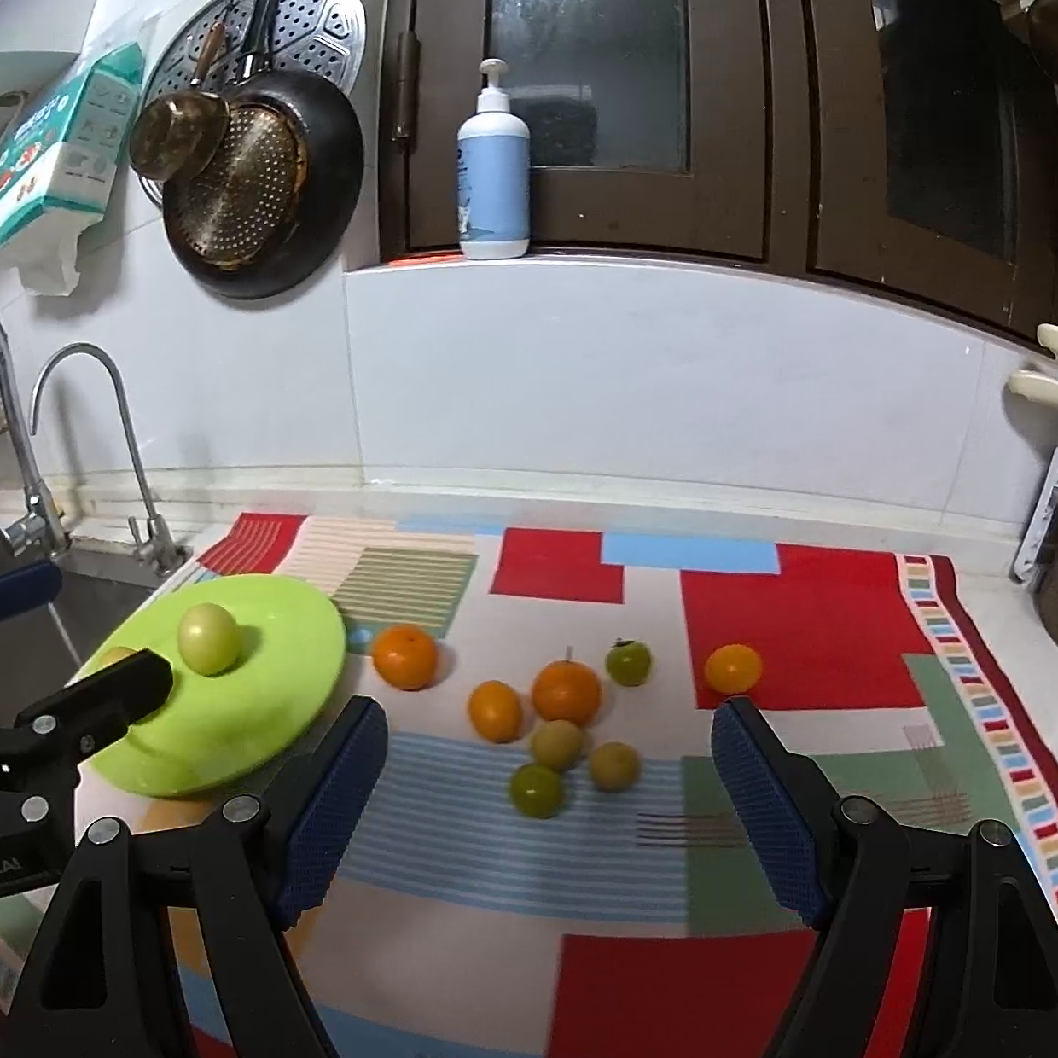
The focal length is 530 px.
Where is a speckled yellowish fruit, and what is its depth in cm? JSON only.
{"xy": [558, 742], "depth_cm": 26.1}
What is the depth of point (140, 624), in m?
0.327
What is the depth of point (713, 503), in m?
0.449
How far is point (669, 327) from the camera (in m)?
0.384
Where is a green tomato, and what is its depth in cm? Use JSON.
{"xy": [207, 634], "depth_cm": 29.4}
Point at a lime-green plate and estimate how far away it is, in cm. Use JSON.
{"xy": [222, 726], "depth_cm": 27.1}
